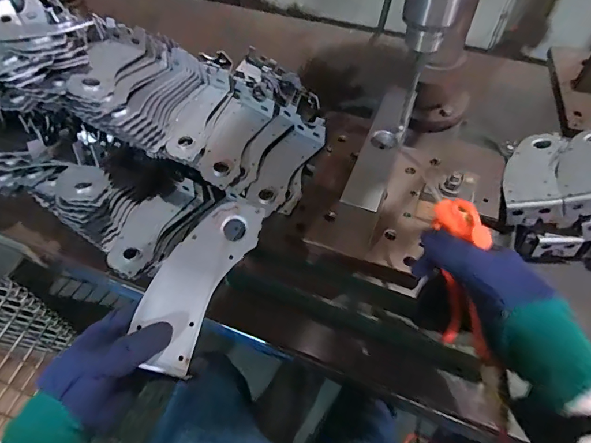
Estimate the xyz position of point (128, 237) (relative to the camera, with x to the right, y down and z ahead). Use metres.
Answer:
(-0.235, 0.022, 0.565)

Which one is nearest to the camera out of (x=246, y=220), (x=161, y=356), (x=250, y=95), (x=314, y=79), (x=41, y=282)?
(x=161, y=356)

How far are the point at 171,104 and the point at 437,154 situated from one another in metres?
0.410

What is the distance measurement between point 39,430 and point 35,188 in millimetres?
377

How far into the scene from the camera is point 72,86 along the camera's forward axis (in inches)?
19.84

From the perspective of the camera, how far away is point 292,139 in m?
0.634

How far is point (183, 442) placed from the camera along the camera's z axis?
0.552 metres

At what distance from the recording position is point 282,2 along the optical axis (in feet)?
4.677

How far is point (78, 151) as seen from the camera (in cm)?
56.4

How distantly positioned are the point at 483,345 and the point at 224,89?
20.77 inches

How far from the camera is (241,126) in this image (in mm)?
627

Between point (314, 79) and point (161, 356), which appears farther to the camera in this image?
point (314, 79)

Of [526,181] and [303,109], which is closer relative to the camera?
[526,181]

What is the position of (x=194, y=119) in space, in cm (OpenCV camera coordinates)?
(-15.0, -15.2, 59.8)

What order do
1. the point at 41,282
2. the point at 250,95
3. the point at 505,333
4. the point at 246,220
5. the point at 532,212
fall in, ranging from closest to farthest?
1. the point at 505,333
2. the point at 246,220
3. the point at 532,212
4. the point at 250,95
5. the point at 41,282

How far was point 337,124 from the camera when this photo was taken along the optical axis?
2.176 ft

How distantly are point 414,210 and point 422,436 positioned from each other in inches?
32.80

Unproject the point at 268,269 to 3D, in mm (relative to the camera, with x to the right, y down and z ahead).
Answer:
(-38, 66, 558)

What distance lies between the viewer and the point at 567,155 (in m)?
0.587

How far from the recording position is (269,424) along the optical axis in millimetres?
1069

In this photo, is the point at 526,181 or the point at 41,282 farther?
the point at 41,282

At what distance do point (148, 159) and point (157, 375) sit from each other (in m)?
0.388

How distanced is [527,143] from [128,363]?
632 mm
